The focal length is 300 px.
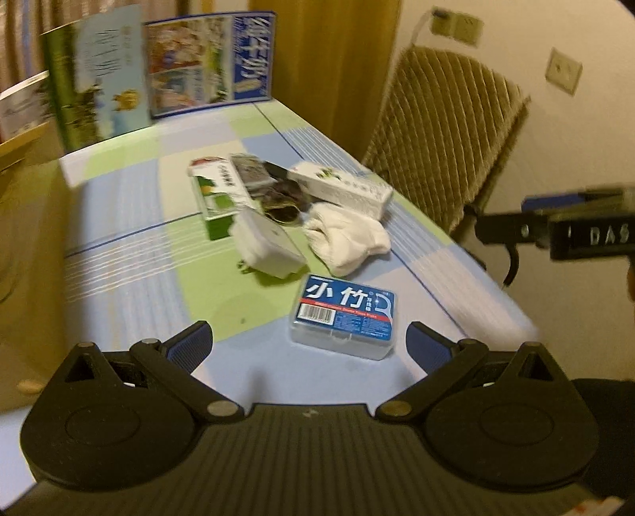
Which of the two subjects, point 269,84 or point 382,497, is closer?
point 382,497

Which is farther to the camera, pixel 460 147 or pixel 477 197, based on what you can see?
pixel 477 197

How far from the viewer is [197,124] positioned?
1.732 feet

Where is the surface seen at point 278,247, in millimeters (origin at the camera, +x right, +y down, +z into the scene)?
(-27, -4, 252)

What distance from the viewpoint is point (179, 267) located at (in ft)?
0.936

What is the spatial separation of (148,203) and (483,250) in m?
0.878

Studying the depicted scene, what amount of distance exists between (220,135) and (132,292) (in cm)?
34.6

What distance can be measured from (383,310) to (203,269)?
0.179 m

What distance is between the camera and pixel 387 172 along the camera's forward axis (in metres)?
0.937

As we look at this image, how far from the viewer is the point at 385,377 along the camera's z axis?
0.222m

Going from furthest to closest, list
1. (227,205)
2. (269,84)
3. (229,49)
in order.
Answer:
(269,84)
(229,49)
(227,205)

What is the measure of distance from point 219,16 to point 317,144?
35.9cm

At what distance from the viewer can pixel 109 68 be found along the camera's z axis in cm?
38.0

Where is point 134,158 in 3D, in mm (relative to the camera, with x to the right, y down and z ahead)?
(-300, -158, 427)

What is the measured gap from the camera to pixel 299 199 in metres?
0.346

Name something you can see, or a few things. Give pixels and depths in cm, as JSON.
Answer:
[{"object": "floss box", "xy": [344, 320], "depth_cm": 22.3}]

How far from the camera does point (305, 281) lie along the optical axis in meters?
0.247

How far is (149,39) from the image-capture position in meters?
0.412
